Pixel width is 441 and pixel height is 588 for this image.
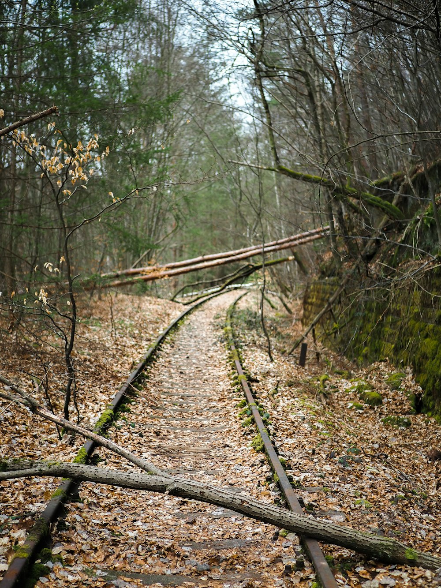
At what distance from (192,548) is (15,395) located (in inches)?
108

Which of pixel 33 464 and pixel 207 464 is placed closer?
pixel 33 464

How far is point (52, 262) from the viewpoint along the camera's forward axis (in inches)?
478

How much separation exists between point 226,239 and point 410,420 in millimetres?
28690

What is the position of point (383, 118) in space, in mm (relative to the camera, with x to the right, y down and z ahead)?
(3781, -4084, 10680)

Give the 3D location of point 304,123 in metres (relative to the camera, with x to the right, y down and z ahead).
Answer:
(2.36, -4.81, 12.94)

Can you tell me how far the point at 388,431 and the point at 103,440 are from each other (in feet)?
13.9

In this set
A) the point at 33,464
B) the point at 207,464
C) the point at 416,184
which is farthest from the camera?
the point at 416,184

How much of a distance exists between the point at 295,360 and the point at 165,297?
618 inches

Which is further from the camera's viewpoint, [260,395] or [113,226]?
[113,226]

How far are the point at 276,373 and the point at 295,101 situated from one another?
6337 millimetres

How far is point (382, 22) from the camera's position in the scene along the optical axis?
7574mm

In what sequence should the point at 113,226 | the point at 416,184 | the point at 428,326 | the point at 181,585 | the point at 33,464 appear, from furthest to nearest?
the point at 113,226 > the point at 416,184 > the point at 428,326 > the point at 33,464 > the point at 181,585

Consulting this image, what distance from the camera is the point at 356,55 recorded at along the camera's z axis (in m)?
9.57

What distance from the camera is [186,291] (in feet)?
106

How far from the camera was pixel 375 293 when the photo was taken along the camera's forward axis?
32.0ft

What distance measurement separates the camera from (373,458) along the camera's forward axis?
19.3ft

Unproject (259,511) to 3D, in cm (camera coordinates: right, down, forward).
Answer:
(35, 194, 408)

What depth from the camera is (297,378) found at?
9.39 m

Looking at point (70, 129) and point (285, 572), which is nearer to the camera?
point (285, 572)

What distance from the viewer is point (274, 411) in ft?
24.2

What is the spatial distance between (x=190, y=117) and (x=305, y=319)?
12.5m

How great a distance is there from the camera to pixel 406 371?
26.2ft
